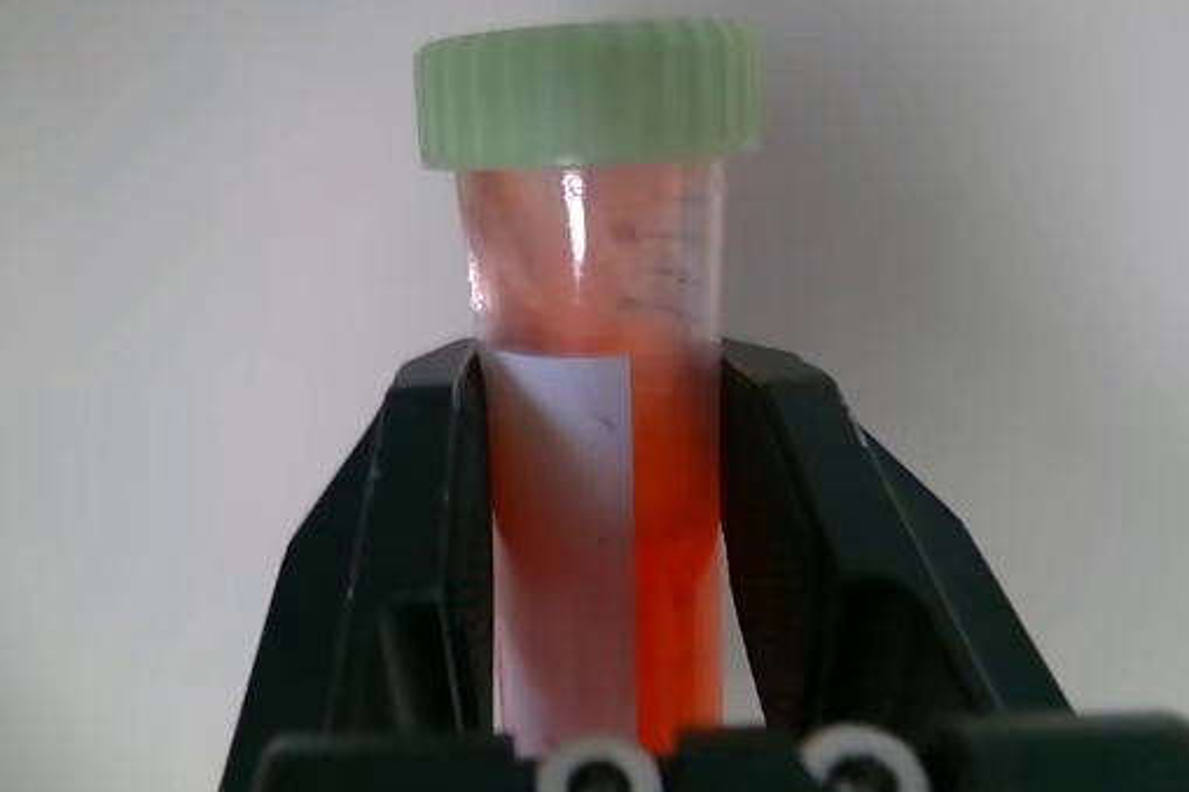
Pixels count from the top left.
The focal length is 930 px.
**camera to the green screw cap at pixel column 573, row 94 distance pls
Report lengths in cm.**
Looks like 7.8 cm.

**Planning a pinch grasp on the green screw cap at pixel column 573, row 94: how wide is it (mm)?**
11 mm

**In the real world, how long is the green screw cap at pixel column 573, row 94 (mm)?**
It's about 32 mm long.

